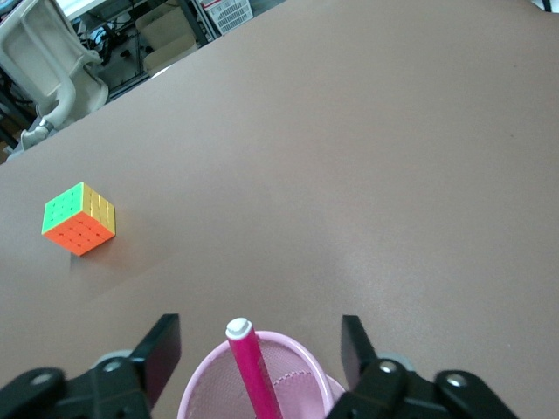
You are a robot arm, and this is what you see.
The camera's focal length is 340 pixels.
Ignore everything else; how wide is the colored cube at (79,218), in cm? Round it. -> 9
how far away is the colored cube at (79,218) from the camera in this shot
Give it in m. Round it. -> 0.41
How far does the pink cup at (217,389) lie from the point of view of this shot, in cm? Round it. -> 21
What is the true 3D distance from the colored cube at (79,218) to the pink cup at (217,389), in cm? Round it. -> 31
